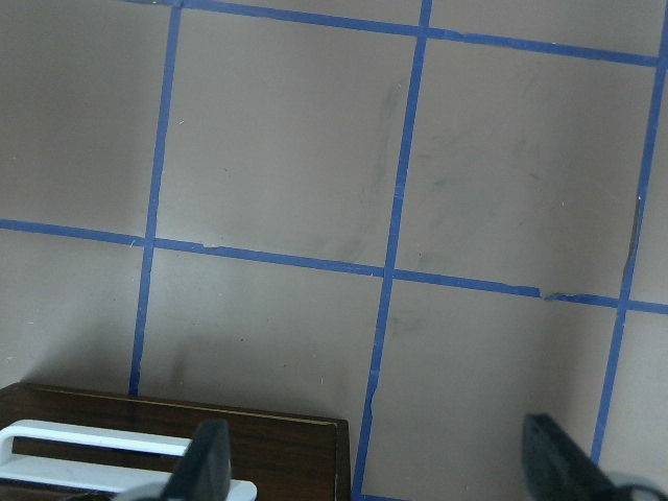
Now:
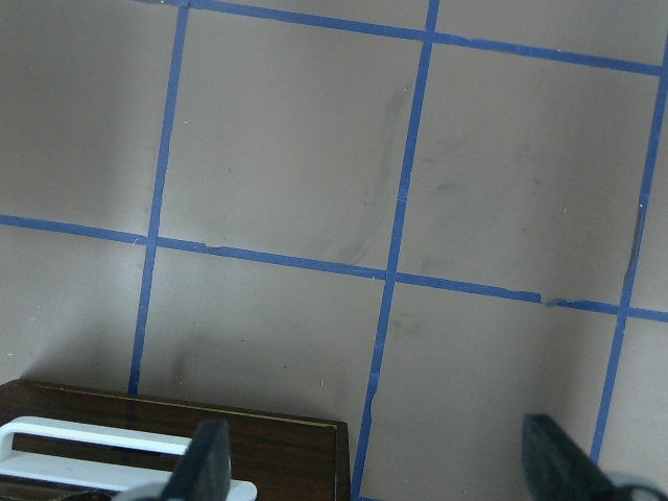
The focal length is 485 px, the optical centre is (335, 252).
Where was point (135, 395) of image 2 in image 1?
[134, 396]
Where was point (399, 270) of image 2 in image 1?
[397, 267]
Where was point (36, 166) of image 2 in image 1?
[32, 169]
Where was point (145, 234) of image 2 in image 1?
[142, 235]
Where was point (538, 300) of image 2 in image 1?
[537, 294]
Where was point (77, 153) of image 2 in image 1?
[73, 156]
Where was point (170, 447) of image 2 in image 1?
[170, 448]
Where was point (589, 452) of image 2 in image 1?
[590, 449]
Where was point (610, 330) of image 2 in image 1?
[609, 323]
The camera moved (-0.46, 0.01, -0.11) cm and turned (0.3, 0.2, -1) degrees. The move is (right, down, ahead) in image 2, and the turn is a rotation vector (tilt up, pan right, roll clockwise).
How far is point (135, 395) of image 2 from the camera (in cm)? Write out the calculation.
In image 1: (134, 396)
Lens distortion: small
Corrected for the turn = (134, 396) rotated by (-0.3, -0.2, 1) degrees = (129, 395)
Disparity in x = 129 - 135 = -6 px, too small to triangulate
Depth: about 49.5 cm
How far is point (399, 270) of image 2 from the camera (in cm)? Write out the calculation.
In image 1: (397, 267)
Lens distortion: small
Corrected for the turn = (397, 267) rotated by (-0.3, -0.2, 1) degrees = (395, 271)
Disparity in x = 395 - 399 = -4 px, too small to triangulate
Depth: about 48.5 cm
